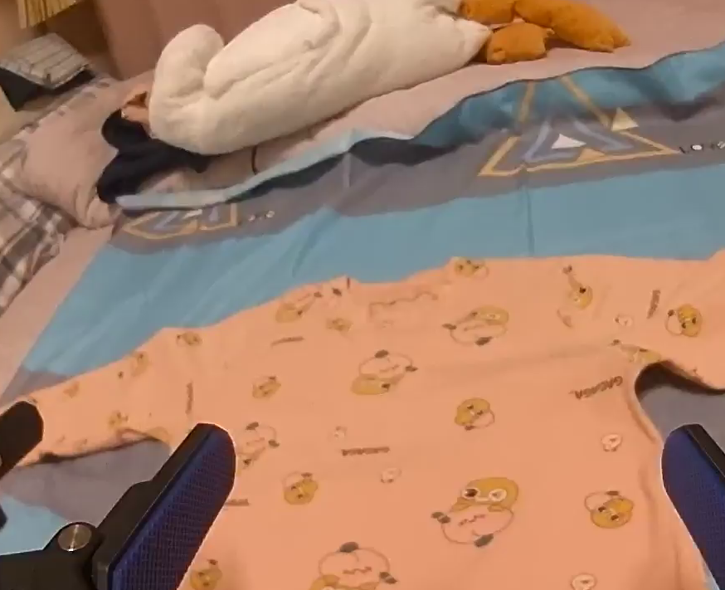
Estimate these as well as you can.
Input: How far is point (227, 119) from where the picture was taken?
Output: It's 70.9 cm away.
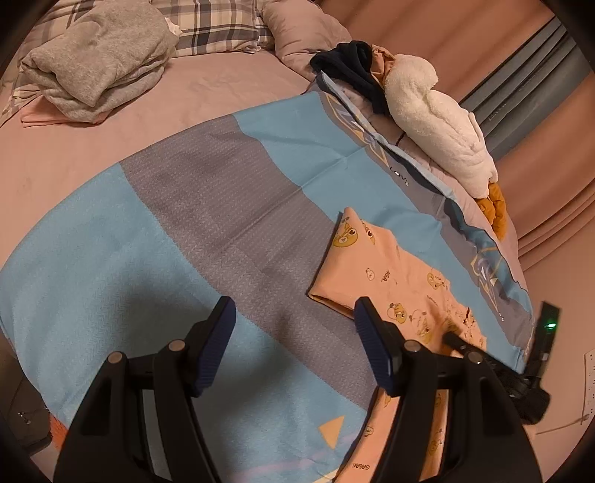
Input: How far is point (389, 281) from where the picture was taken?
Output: It's 27.7 cm away.
